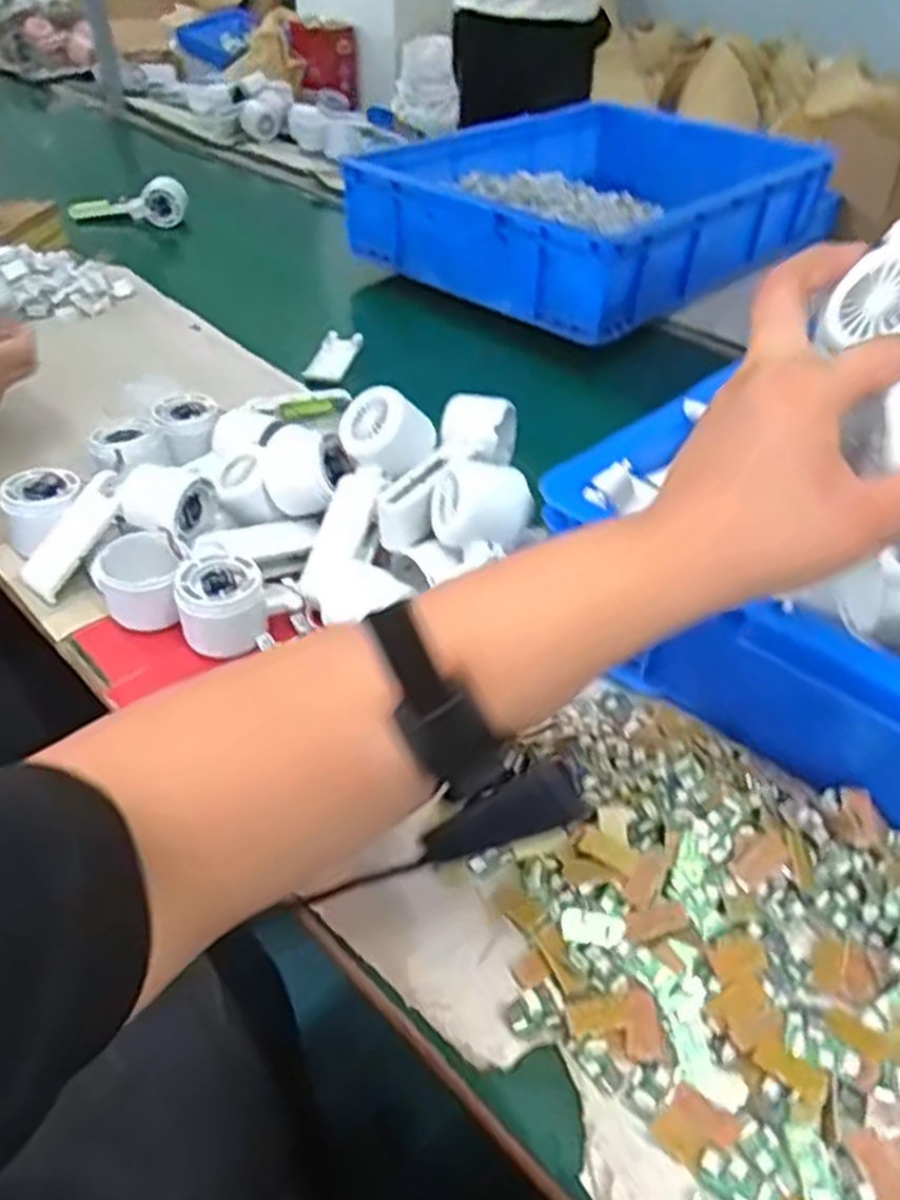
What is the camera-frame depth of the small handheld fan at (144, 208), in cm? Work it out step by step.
Edge pixels: (68, 205), (185, 215)
Actual span across the line of sight ≈ 17.6 cm
Span in pixels = √((185 − 68)² + (215 − 205)²) = 117 px
Focal length ≈ 840 px
Depth = focal length × actual span / span in pixels = 840 × 17.6 / 117 = 126.4 cm
